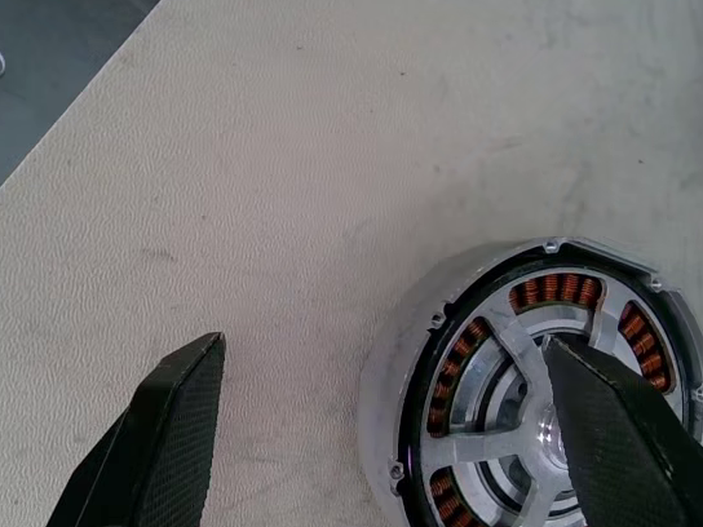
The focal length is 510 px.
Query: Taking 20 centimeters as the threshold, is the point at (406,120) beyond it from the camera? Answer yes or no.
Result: No.
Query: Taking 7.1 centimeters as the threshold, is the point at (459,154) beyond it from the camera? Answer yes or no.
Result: Yes.
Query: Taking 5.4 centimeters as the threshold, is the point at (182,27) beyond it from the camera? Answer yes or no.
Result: Yes.
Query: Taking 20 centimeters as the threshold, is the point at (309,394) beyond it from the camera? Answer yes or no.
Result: No.
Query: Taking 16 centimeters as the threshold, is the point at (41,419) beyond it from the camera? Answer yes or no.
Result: No.
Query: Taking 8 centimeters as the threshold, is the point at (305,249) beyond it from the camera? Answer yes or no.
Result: Yes.
